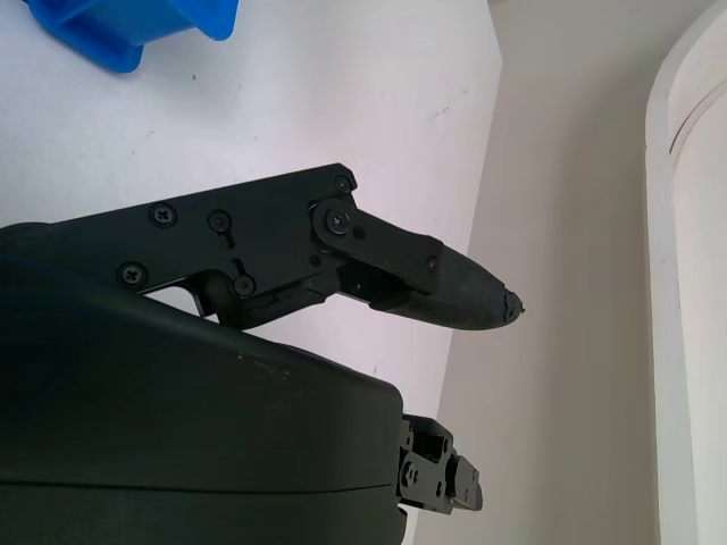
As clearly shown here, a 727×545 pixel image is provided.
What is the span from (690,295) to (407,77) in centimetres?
54.1

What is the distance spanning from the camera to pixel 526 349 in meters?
0.67

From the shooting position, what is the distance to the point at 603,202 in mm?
723

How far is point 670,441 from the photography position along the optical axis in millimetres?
477

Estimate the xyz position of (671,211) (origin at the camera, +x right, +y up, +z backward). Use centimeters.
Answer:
(39.4, 8.2, -58.3)

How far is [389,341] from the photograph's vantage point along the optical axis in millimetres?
477

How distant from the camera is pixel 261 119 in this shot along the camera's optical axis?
0.29 meters

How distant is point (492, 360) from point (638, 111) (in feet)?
1.65

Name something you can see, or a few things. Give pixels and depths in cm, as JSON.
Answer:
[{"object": "white curved panel", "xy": [693, 172], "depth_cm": 75.2}, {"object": "pale wall", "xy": [569, 227], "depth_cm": 72.5}]

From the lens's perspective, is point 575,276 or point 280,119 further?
point 575,276

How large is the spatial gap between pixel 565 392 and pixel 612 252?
230mm

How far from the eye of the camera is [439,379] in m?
0.61

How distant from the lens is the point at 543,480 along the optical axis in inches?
23.28

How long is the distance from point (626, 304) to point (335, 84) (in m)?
0.53

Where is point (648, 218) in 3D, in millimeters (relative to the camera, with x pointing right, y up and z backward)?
(370, 74, -595)

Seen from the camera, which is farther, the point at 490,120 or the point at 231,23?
the point at 490,120

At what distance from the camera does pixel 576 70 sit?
2.740 feet
